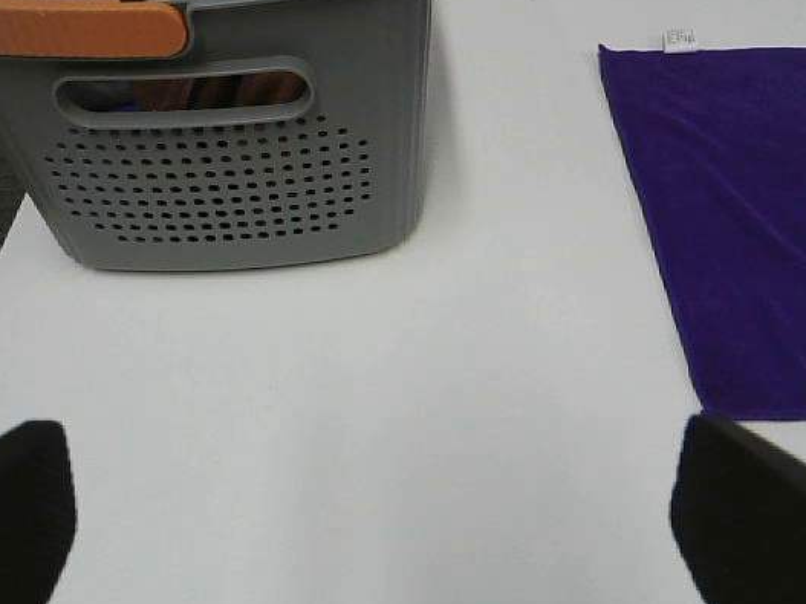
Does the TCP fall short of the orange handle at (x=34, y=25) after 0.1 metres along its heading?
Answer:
yes
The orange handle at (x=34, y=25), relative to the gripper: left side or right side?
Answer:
left
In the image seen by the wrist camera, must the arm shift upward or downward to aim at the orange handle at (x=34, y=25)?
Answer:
up
